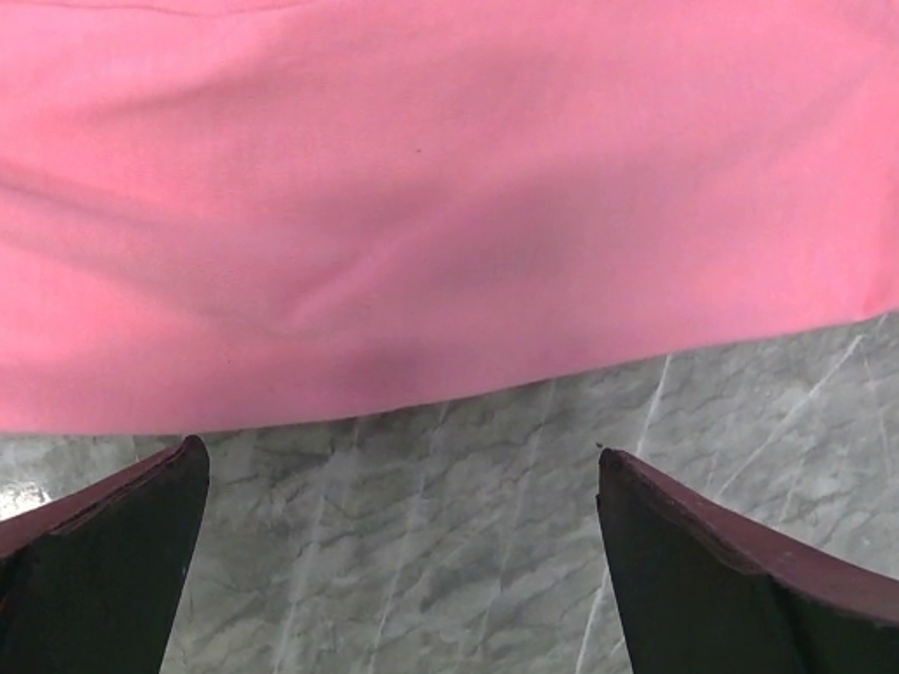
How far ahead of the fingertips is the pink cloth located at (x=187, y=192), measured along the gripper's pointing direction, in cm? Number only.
6.0
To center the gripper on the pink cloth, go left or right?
left
